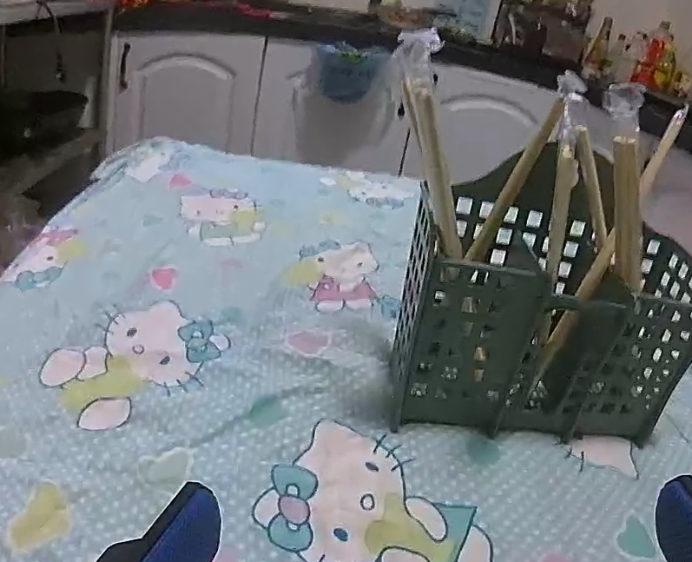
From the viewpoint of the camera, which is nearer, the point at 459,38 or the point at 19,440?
the point at 19,440

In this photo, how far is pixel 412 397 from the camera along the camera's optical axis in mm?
290

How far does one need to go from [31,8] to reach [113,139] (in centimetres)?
56.2

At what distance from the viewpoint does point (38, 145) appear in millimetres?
1103

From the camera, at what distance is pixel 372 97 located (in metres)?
1.339

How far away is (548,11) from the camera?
1.601 metres

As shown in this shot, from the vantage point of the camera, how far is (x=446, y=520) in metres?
0.236

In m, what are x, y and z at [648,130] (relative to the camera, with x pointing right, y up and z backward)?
(0.606, 0.330, -0.950)

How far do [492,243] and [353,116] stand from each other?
112.8cm

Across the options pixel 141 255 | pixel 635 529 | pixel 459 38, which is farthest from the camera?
pixel 459 38

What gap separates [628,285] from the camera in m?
0.256

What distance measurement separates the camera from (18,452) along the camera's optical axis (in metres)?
0.233

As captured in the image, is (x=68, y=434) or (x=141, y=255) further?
(x=141, y=255)

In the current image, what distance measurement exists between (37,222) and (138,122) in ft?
1.471

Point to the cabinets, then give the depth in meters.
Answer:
(224,88), 1.320 meters

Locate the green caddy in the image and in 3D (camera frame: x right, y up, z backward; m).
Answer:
(554, 331), at (0.114, -0.026, -0.278)

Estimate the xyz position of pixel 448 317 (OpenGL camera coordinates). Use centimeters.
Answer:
(5.1, -1.8, -26.3)

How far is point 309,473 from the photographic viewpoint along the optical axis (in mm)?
253

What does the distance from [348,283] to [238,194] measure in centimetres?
20.5

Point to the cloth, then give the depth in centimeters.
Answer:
(259, 348), 33.9 centimeters
